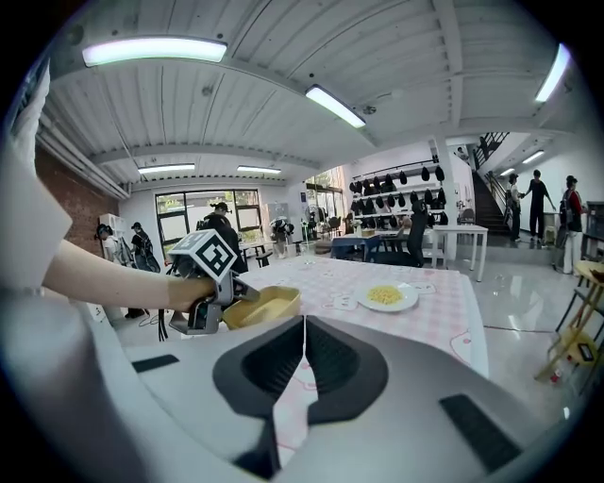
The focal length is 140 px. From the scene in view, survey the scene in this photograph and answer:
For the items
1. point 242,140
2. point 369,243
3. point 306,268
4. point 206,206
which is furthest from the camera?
point 206,206

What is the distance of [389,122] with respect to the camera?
86.40 inches

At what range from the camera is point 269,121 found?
2080 mm

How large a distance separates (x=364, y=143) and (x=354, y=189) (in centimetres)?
138.5

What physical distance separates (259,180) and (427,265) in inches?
216.61

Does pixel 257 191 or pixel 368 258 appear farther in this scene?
pixel 257 191

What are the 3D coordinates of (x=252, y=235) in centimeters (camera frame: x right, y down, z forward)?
(-188.2, -29.5, 495.7)

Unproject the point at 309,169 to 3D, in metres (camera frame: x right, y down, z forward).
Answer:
(0.151, -2.583, 4.625)

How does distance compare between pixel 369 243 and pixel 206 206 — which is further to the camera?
pixel 206 206

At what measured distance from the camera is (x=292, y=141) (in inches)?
114.14

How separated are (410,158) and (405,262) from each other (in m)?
4.576

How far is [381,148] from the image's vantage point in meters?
2.987

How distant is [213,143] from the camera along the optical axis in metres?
2.327

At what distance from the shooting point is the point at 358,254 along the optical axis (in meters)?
2.456

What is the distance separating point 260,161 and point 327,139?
1949mm

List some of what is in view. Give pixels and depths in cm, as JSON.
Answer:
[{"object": "container", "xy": [262, 305], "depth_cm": 34.1}]

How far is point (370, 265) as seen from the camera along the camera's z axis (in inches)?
22.83

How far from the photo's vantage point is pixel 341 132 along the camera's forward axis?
2.682 m
